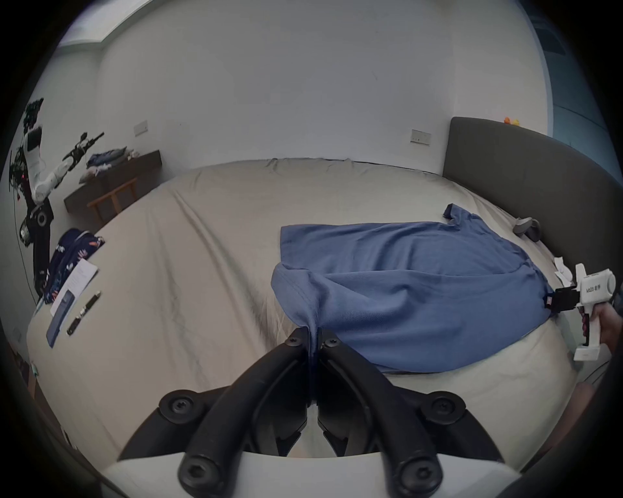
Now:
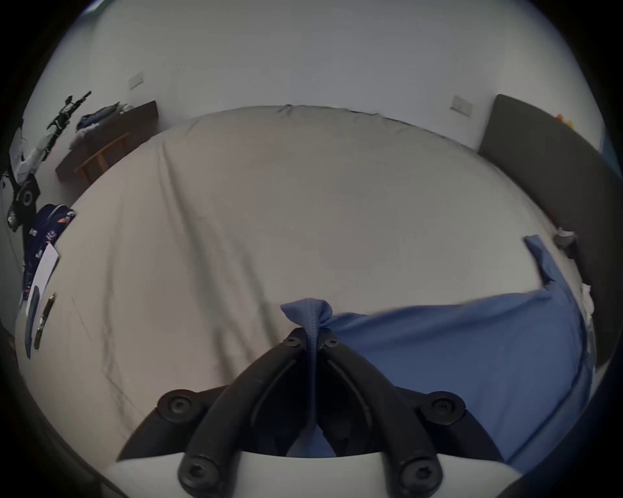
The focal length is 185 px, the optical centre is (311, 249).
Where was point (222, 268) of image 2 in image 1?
[249, 264]
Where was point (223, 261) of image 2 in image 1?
[249, 261]
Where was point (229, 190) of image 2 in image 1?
[244, 226]
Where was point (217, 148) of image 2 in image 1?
[227, 198]
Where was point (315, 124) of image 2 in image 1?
[296, 175]
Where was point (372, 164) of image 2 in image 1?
[336, 204]
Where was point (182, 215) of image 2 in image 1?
[216, 240]
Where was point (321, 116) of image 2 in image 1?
[301, 168]
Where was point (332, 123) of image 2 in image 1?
[310, 174]
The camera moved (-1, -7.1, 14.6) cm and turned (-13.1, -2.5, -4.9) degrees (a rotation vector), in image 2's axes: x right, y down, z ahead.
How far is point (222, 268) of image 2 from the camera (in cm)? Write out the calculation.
In image 1: (249, 264)
Lens distortion: too large to triangulate
Estimated depth ≈ 15.6 cm
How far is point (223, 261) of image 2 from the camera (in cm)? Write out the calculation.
In image 1: (249, 261)
Lens distortion: too large to triangulate
Estimated depth ≈ 16.1 cm
